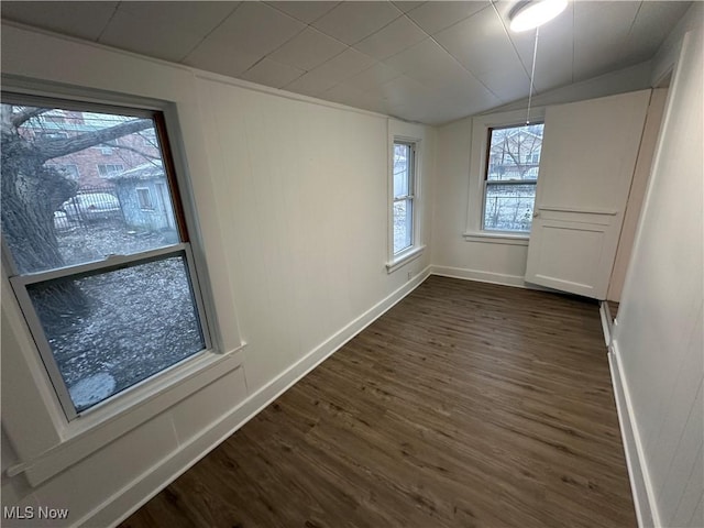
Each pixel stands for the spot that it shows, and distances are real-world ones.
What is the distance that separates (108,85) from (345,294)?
199cm

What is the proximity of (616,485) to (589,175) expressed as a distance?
270 centimetres

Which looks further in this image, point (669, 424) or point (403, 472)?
point (403, 472)

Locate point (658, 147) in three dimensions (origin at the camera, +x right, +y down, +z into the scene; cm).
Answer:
(207, -78, 200)

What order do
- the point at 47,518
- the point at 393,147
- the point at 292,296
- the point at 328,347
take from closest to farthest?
1. the point at 47,518
2. the point at 292,296
3. the point at 328,347
4. the point at 393,147

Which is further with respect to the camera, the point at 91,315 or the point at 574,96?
the point at 574,96

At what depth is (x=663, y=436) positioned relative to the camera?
1.21m

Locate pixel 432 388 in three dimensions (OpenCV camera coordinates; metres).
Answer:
(0.57, 0.88, 2.08)

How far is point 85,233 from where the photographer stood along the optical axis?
3.94 feet

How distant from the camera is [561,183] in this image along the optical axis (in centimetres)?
310

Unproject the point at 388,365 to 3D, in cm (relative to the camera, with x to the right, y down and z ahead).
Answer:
(29, 81, 235)

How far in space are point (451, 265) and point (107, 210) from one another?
3.90 metres

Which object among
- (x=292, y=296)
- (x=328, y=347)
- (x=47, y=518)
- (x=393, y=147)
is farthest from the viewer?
(x=393, y=147)

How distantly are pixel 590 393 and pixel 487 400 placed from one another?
0.70 metres

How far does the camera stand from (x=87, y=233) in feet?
3.95

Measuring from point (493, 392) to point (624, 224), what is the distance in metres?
2.27

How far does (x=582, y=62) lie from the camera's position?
2.44m

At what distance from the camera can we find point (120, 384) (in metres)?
1.39

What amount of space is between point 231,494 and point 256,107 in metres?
2.02

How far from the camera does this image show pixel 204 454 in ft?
5.41

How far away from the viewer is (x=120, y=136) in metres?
1.26

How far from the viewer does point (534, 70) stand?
2416 mm

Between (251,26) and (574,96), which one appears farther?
(574,96)
